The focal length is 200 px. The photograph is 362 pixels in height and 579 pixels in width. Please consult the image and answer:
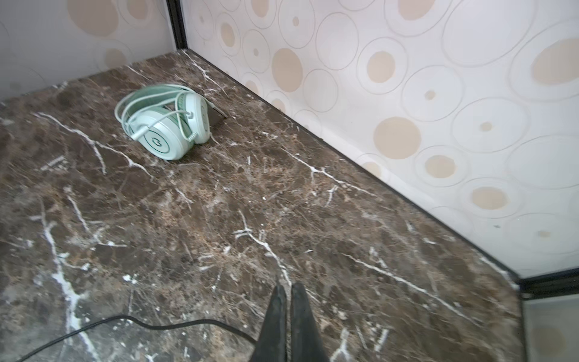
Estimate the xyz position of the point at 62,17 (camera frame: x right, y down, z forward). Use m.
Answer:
(-0.547, -0.364, 0.488)

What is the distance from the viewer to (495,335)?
0.37 metres

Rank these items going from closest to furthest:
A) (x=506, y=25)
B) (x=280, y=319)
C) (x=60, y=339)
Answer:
1. (x=280, y=319)
2. (x=60, y=339)
3. (x=506, y=25)

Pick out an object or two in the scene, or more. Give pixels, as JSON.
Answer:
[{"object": "black cable", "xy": [188, 323]}]

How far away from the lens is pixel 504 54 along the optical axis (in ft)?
1.04

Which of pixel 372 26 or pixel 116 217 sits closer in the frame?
pixel 116 217

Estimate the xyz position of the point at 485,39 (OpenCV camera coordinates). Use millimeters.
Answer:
(310, -205, 319)

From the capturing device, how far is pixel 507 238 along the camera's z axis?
456 millimetres

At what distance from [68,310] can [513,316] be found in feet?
2.49

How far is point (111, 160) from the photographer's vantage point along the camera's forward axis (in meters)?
0.41

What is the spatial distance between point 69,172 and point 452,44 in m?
0.72

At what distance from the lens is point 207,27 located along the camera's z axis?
25.27 inches

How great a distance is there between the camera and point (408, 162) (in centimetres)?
50.1

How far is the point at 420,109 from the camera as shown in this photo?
1.400ft

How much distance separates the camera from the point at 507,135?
1.199 feet

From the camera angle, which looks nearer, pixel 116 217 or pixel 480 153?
pixel 116 217

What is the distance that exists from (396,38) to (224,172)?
427 mm

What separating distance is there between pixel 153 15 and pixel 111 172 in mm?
531
